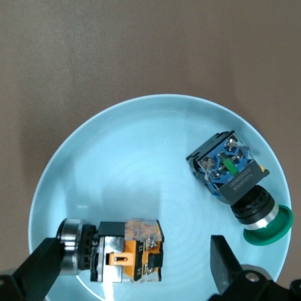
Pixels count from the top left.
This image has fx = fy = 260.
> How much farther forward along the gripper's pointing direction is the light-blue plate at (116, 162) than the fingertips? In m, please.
0.024 m
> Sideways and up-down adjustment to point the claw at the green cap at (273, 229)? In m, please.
Right by 0.092 m, then up by 0.005 m
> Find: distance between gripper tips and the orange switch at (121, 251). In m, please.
0.014 m
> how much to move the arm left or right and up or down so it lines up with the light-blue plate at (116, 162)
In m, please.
Left by 0.015 m, then up by 0.048 m
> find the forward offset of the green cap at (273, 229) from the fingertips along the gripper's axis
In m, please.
0.009 m
